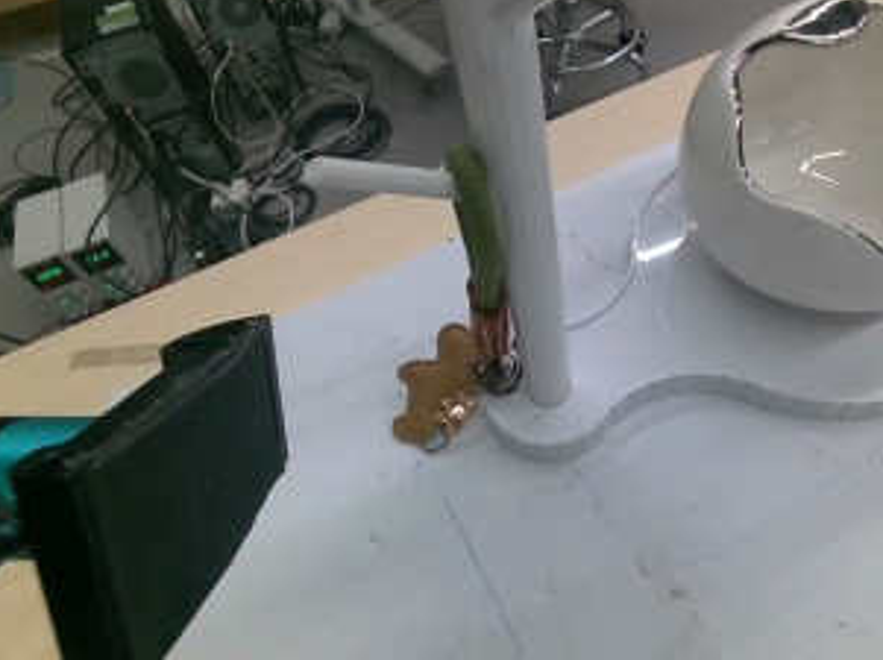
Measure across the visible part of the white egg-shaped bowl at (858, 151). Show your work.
Real size ≈ 13.1 cm
Edge pixels: (832, 308), (881, 1)
Size in pixels = √((881 − 832)² + (308 − 1)²) = 311 px
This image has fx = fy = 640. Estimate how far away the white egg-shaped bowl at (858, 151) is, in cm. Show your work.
Distance from the camera = focal length × real size ÷ size in pixels = 640 × 13.1 ÷ 311 = 27.0 cm
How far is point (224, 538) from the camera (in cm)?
7.4
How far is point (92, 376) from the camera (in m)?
0.349
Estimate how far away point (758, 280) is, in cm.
26.6
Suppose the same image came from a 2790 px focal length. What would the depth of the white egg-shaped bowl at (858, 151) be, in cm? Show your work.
Distance from the camera = focal length × real size ÷ size in pixels = 2790 × 13.1 ÷ 311 = 117.5 cm
